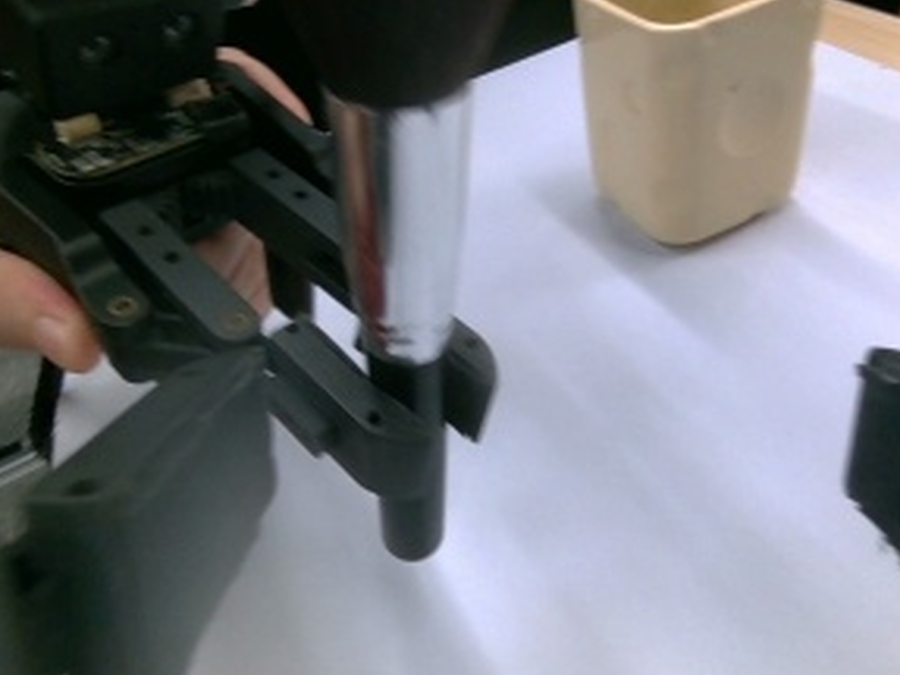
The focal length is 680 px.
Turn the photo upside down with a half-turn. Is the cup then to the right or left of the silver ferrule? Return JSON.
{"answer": "left"}

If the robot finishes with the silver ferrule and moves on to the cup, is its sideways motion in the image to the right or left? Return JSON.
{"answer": "right"}

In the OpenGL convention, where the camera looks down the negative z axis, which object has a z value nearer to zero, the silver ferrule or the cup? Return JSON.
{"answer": "the silver ferrule"}

